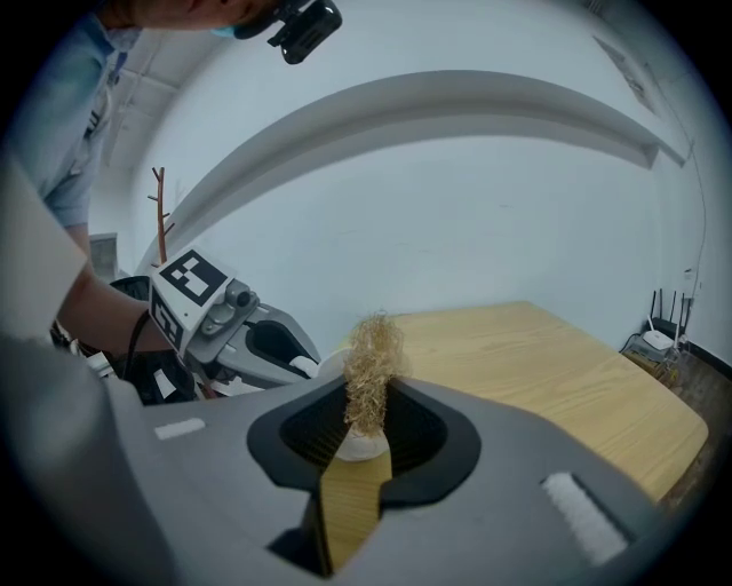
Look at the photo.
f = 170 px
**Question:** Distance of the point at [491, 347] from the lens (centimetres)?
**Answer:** 29.3 cm

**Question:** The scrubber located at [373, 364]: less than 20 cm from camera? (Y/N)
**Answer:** Y

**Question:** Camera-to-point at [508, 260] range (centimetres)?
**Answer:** 46.5 cm

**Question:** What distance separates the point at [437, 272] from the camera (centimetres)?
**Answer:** 53.5 cm

